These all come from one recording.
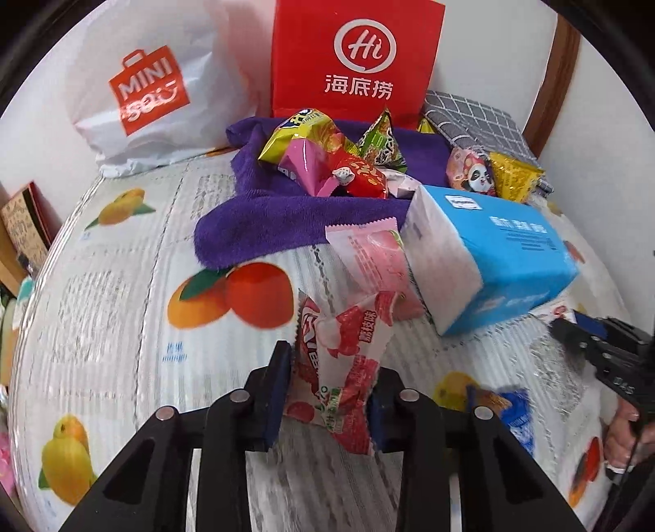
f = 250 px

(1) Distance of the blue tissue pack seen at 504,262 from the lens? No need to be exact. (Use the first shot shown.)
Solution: around 116 mm
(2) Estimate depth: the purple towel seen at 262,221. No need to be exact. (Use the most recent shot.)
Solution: around 156 mm
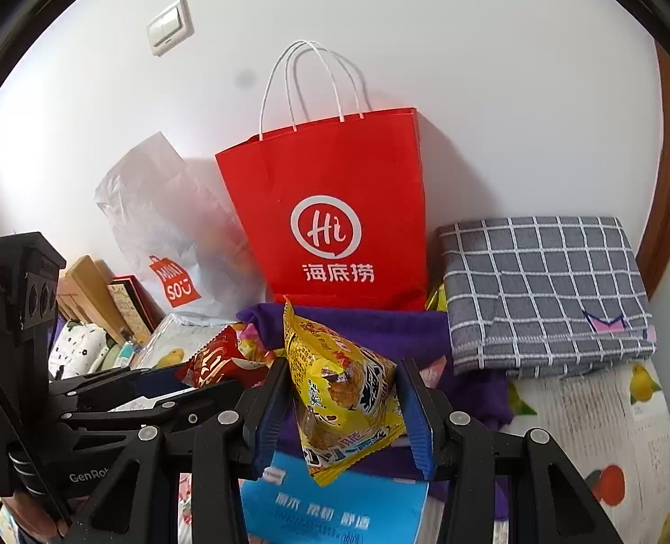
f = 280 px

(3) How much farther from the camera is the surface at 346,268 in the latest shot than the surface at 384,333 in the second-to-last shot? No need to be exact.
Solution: 264 mm
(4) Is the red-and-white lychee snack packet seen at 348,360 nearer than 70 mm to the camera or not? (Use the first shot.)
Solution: no
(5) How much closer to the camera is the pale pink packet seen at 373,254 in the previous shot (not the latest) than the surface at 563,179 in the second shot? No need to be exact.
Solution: 141 mm
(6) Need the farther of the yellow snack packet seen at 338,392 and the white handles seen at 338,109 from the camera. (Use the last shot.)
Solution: the white handles
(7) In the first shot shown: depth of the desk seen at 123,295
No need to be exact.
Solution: around 138 mm
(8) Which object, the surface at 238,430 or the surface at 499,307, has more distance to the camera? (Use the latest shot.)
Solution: the surface at 499,307
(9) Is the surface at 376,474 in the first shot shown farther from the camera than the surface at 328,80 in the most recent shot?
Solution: no
